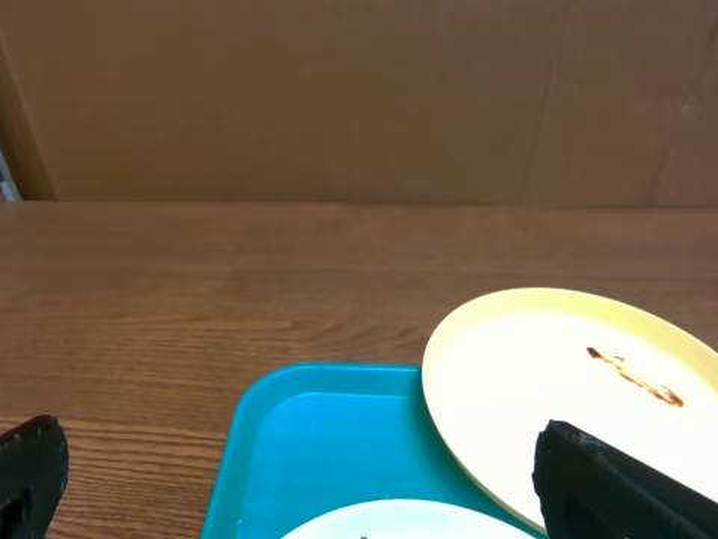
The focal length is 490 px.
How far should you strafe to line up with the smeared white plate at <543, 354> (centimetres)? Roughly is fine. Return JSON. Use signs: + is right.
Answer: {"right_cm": 16}
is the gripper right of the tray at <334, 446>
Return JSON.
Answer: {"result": false}
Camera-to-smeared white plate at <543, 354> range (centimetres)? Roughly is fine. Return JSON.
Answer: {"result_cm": 32}
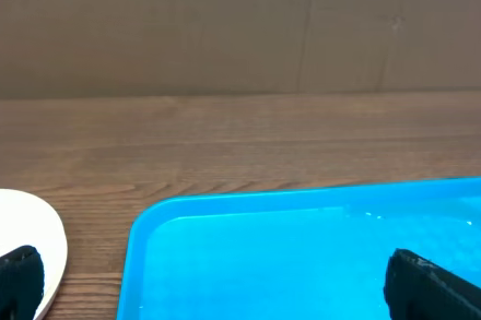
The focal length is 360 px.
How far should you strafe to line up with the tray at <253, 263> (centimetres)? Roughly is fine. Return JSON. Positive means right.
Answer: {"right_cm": 3}
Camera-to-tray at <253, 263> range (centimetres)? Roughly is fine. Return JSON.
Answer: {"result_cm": 30}
